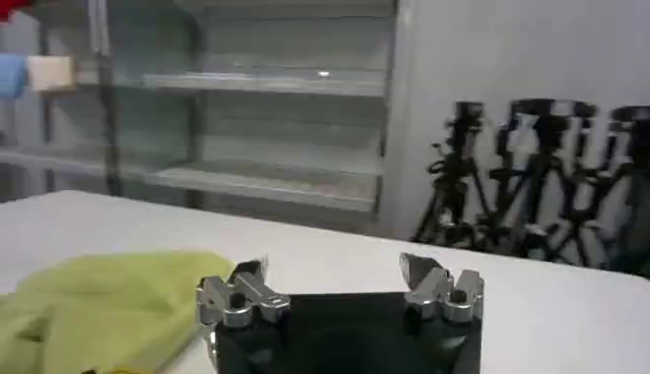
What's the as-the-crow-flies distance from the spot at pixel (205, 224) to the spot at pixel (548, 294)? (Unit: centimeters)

approx. 58.1 cm

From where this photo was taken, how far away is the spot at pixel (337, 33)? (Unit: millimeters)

approx. 1400 mm

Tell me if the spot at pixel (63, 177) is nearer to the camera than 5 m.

yes

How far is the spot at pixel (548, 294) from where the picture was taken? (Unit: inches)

approx. 18.2 in

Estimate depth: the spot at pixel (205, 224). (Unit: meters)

approx. 0.650 m

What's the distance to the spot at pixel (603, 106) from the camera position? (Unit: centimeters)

approx. 136.4 cm

